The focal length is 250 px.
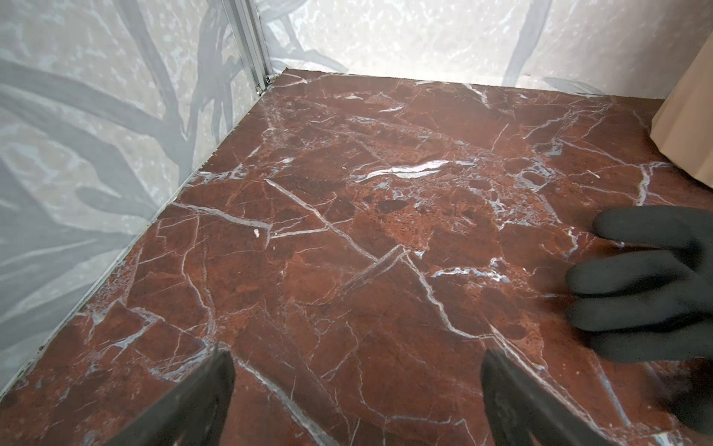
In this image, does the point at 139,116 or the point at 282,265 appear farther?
the point at 139,116

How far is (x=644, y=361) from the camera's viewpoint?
133 millimetres

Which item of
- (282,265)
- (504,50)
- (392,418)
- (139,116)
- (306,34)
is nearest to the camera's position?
(392,418)

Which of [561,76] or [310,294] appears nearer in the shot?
[310,294]

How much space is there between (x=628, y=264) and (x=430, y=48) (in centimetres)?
32.7

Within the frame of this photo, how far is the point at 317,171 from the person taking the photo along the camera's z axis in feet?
0.84

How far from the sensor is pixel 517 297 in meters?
0.17

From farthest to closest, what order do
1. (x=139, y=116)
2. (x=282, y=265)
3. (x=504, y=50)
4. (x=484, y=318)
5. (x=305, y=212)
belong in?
(x=504, y=50) > (x=139, y=116) > (x=305, y=212) > (x=282, y=265) > (x=484, y=318)

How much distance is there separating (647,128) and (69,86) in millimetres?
566

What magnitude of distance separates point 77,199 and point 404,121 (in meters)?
0.33

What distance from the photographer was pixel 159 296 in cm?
18.4

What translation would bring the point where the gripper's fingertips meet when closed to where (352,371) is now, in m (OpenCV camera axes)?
(-0.002, 0.035, 0.056)

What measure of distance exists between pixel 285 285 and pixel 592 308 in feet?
0.63

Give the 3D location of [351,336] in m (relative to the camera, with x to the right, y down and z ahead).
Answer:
(-0.003, 0.070, 0.164)

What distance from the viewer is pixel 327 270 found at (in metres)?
0.19

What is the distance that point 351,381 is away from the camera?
14.9cm

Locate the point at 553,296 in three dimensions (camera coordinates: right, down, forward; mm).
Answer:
(137, 48, 172)

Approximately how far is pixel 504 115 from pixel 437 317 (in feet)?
0.85

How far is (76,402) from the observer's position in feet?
0.48

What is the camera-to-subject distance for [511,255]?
192 mm

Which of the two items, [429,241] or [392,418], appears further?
[429,241]

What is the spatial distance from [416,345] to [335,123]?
246 millimetres

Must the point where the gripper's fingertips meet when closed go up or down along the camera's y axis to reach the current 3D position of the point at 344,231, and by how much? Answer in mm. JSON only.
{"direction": "up", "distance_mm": 43}

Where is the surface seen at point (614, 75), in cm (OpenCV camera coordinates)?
(33.4, -17.6, 32.1)

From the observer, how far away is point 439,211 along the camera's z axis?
22.1 centimetres

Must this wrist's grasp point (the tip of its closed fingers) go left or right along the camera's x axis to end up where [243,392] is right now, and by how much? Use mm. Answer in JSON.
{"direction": "left", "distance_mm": 66}

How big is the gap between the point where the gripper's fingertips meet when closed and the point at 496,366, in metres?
0.05
